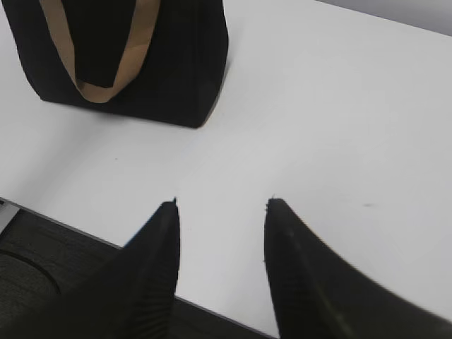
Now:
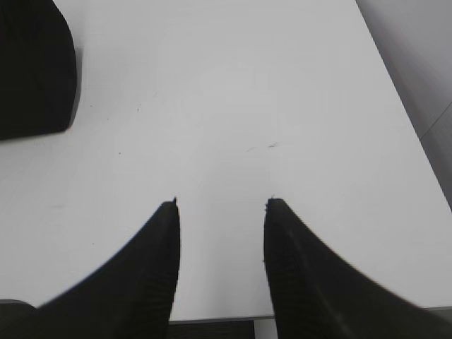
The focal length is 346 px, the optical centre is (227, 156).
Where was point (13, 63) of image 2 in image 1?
[183, 70]
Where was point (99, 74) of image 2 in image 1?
[238, 88]
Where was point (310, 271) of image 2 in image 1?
on the gripper
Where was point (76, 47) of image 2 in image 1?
[228, 59]
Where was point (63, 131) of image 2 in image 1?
[196, 128]
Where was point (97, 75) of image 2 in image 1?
[236, 88]
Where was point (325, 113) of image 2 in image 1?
[432, 192]
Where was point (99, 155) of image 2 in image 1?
[217, 157]
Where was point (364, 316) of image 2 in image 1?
on the gripper
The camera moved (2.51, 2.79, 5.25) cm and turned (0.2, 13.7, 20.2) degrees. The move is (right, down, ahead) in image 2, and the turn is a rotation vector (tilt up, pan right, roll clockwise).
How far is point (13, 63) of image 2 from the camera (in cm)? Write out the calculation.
Same point in image 1: (183, 70)
Lens distortion: small
Corrected for the turn = (183, 70) rotated by (-0.2, -13.7, -20.2) degrees = (67, 102)
Shift in x = 67 - 13 = 54 px
Pixels from centre = 67 - 227 = -160 px
Depth = (focal length * move right - pixels from centre * move ahead) / shift = (346 * 2.51 - (-160) * 5.25) / 54 = (868.46 - (-840)) / 54 = 1708.46 / 54 = 31.6 cm
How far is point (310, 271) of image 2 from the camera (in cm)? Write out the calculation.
Same point in image 1: it moves with the camera, so can't triangulate
Estimated depth: about 7.7 cm
